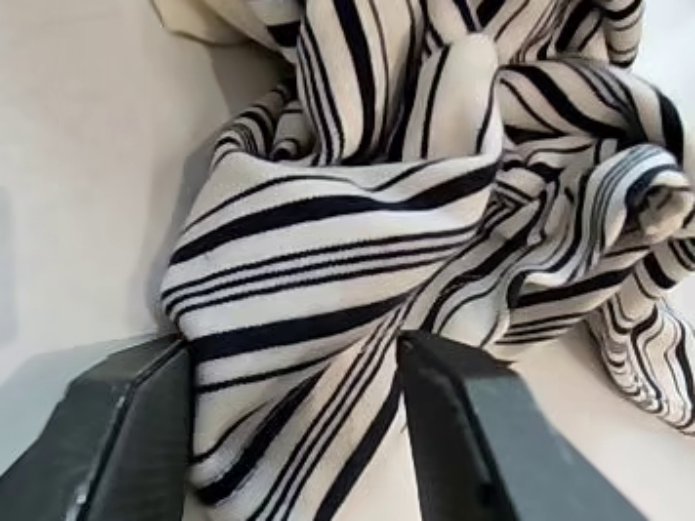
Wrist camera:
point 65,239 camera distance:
4 in.
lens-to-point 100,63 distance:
5 in.
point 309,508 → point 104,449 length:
2 in.
